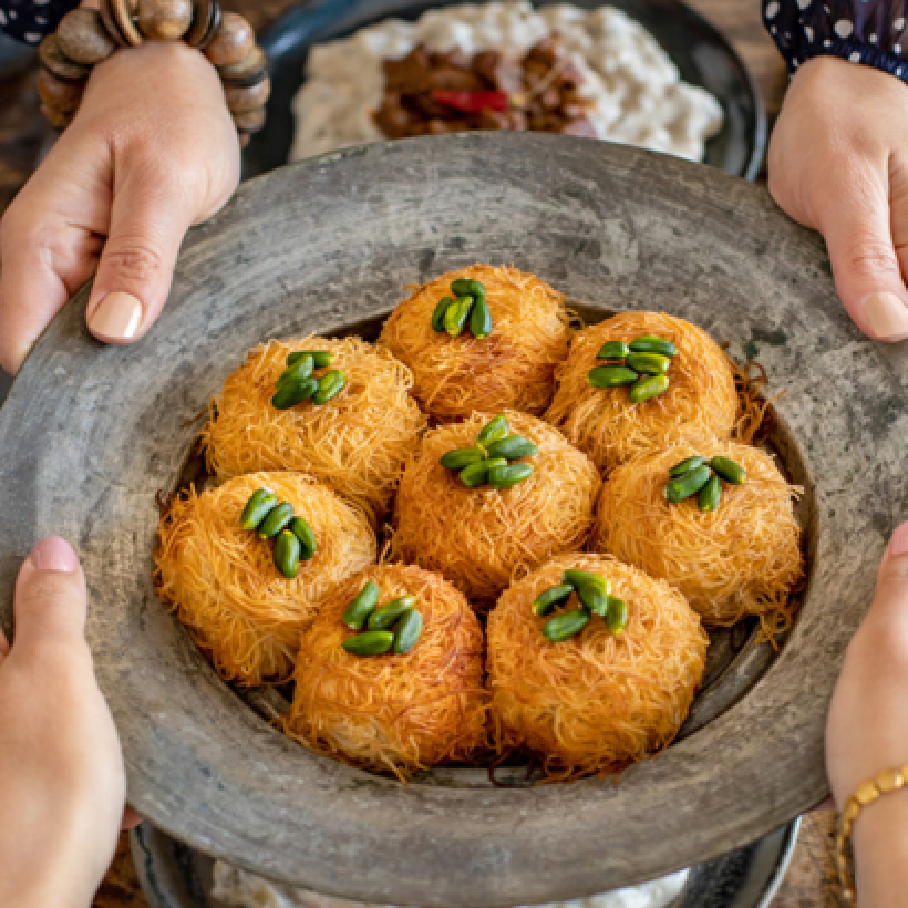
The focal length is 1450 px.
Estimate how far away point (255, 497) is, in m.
0.439
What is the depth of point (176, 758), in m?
0.407
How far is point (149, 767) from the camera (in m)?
0.404
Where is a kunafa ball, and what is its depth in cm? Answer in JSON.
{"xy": [592, 669], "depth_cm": 41.6}
